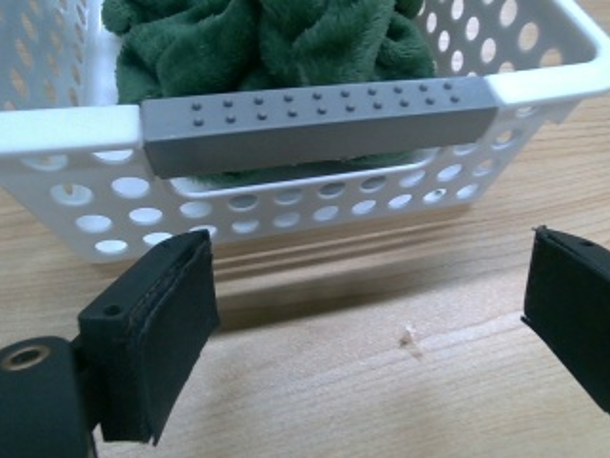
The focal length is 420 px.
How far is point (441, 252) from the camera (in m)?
0.16
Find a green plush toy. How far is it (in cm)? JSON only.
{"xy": [204, 46], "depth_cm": 14.3}
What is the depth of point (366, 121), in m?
0.09
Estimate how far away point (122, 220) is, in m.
0.12
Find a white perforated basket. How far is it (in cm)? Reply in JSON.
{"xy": [29, 130], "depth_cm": 7.9}
